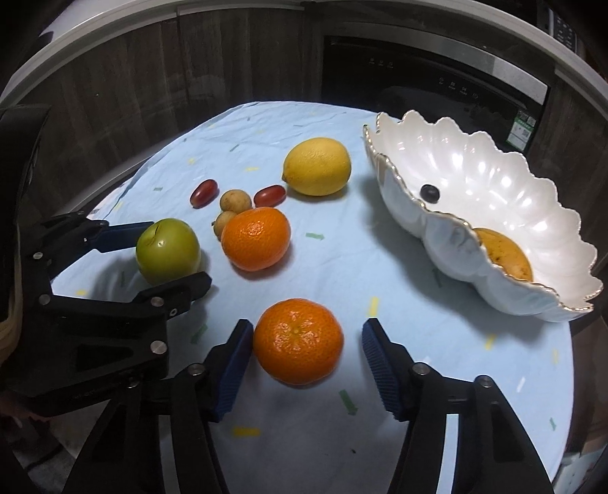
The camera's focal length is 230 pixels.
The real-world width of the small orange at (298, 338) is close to 43 millimeters.
